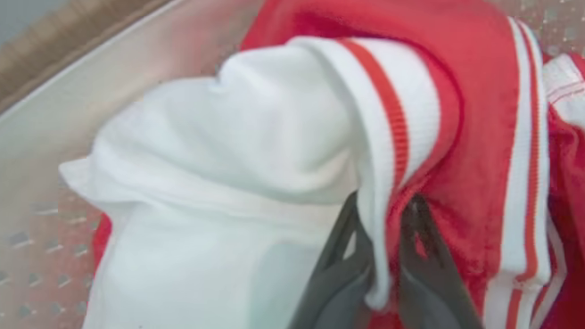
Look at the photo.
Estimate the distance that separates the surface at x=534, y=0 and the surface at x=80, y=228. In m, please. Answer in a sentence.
The estimated distance from the surface at x=80, y=228 to the surface at x=534, y=0 is 0.212 meters.
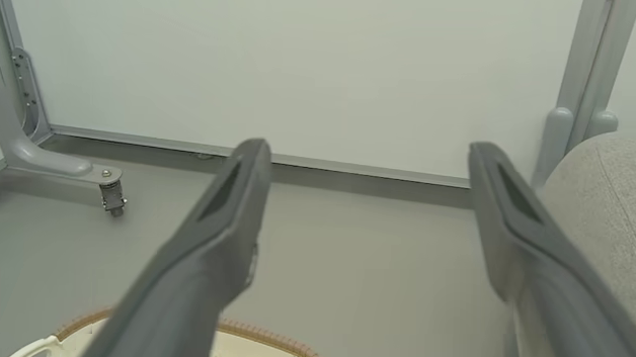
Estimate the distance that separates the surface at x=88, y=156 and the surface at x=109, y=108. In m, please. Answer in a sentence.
The estimated distance from the surface at x=109, y=108 to the surface at x=88, y=156 is 0.160 meters.
